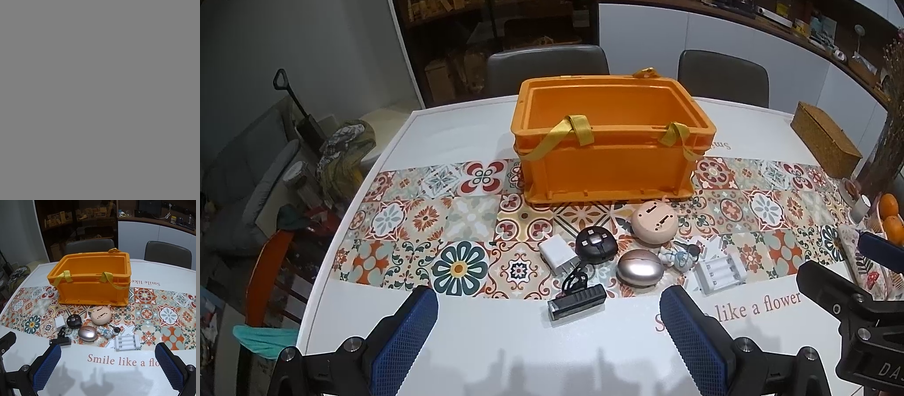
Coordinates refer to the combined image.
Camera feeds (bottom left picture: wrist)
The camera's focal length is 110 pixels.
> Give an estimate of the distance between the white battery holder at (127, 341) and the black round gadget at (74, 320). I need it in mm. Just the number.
189
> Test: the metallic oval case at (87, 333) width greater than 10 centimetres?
No
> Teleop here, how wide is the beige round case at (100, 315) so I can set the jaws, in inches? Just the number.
2.8
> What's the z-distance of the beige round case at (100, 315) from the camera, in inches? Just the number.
14.7
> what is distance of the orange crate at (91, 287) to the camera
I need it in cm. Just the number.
37.7
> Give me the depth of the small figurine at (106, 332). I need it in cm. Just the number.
34.5
